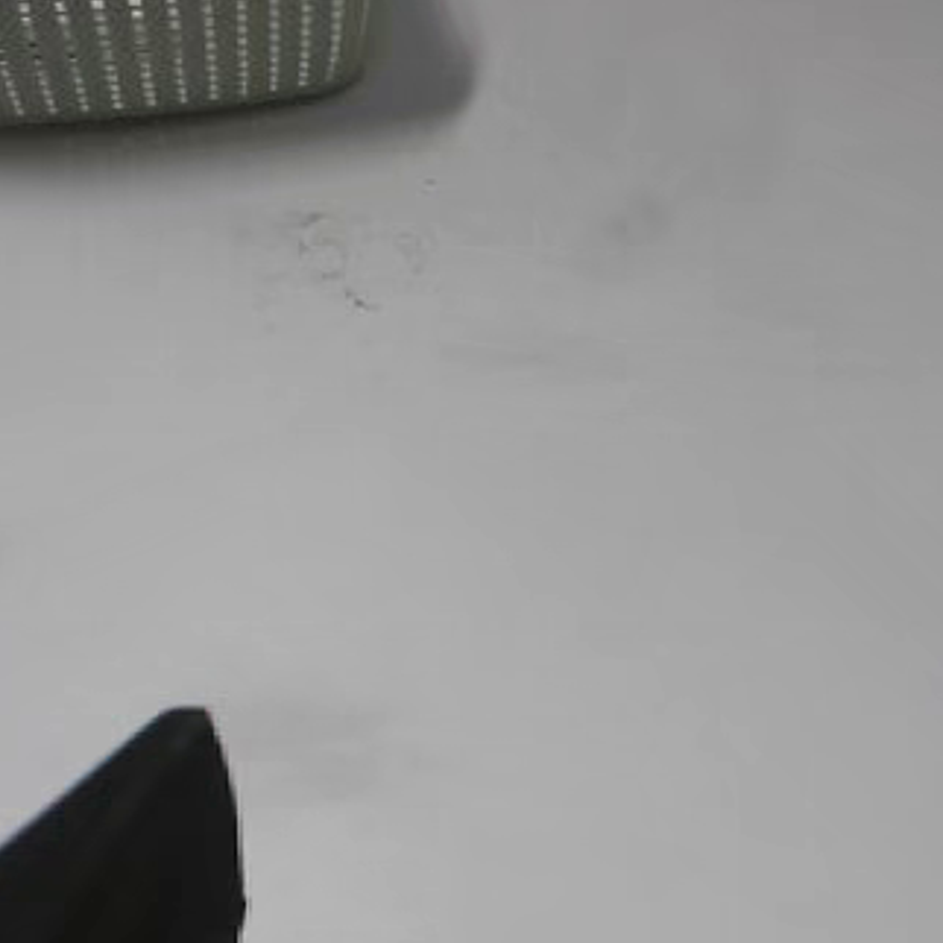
Prompt: With respect to the gripper, is the basket at (103, 4) located on the left or on the right?
A. right
B. left
Response: B.

Prompt: Measure how far the basket at (103, 4) sits above or below the gripper's centerline in the wrist view.
A. down 3 cm
B. up 3 cm
Response: B.

Prompt: If we only count the gripper's forward direction, how far is the basket at (103, 4) from the fingertips?
A. 20 cm
B. 38 cm
C. 10 cm
D. 72 cm
Response: B.

